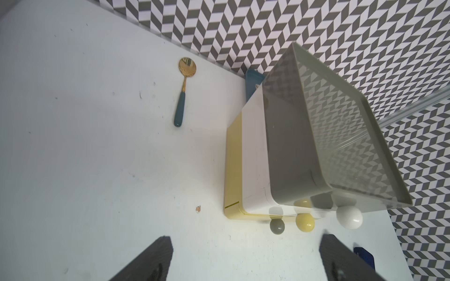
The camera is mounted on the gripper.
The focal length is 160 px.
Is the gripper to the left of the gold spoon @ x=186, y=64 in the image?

Nope

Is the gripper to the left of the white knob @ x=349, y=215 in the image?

Yep

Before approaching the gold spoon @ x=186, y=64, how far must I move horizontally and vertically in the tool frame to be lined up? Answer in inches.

Move the gripper 5.2 in to the left and 3.5 in up.

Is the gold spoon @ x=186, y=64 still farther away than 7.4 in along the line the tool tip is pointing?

Yep

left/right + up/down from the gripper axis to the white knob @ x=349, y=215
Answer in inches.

The sideways and vertical offset from the gripper's axis to the white knob @ x=349, y=215 is 5.8 in to the right and 3.1 in down.

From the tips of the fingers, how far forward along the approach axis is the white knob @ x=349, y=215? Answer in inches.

The white knob @ x=349, y=215 is 3.5 in ahead.

